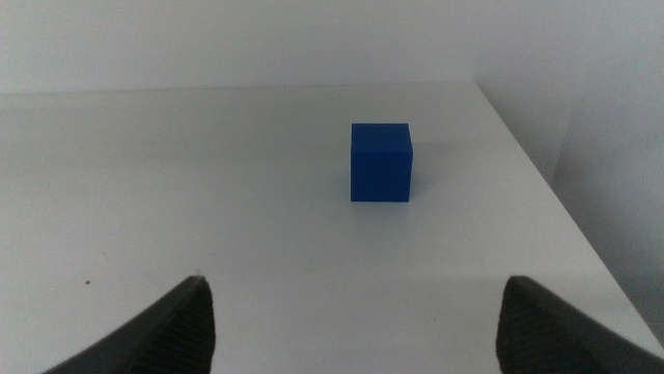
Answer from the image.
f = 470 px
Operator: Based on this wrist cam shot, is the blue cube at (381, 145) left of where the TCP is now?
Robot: nope
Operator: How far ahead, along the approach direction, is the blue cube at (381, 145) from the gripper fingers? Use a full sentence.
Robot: The forward offset of the blue cube at (381, 145) from the gripper's fingertips along the approach axis is 26.1 cm.
